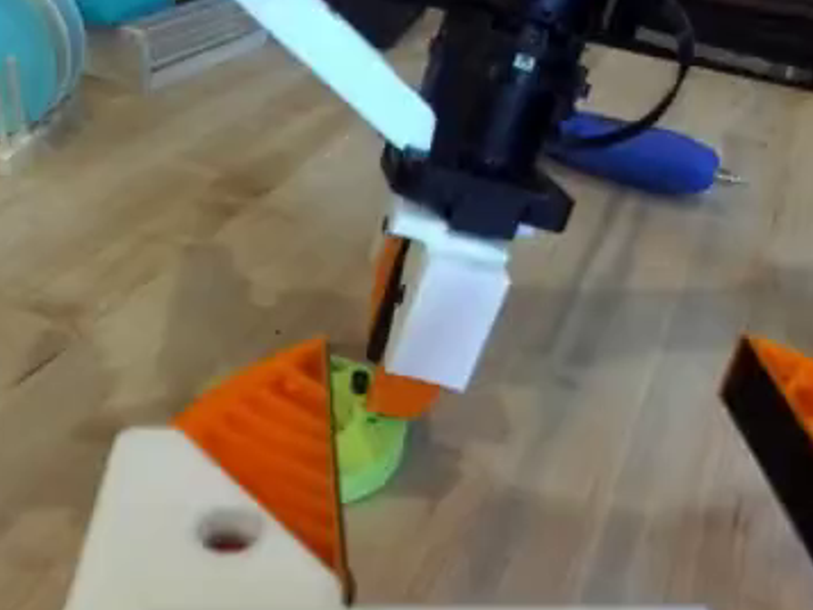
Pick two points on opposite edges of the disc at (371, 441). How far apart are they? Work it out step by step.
Real size ≈ 6.1 cm
Edge pixels: (366, 362), (375, 492)
Size in pixels = √((375 − 366)² + (492 − 362)²) = 130 px
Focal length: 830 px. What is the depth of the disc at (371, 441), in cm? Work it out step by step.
Distance = focal length × real size ÷ size in pixels = 830 × 6.1 ÷ 130 = 38.9 cm
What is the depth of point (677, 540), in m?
0.368
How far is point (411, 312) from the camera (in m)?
0.334
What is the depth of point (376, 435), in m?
0.376
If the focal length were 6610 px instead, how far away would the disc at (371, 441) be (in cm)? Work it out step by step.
Distance = focal length × real size ÷ size in pixels = 6610 × 6.1 ÷ 130 = 310.2 cm
